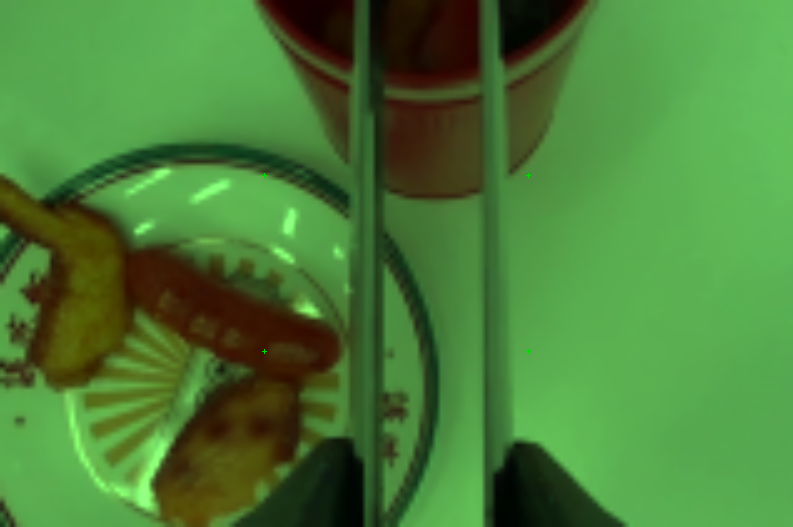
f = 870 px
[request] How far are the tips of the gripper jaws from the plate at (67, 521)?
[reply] around 26 cm
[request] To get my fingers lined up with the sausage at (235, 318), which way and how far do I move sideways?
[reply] left by 8 cm
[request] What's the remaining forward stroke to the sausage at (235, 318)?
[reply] around 15 cm
